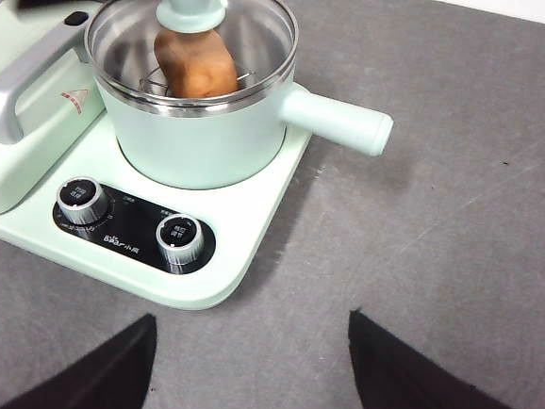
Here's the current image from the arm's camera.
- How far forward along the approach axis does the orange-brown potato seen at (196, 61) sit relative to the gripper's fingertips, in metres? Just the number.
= 0.234
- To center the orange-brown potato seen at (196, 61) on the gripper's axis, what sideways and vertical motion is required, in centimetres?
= left by 4.1 and up by 7.1
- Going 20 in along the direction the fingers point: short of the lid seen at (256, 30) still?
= Nope.
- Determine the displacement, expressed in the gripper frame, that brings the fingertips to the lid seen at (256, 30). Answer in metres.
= right by 0.005, up by 0.095 and forward by 0.287
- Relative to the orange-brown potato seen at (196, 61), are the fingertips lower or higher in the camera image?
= Lower.
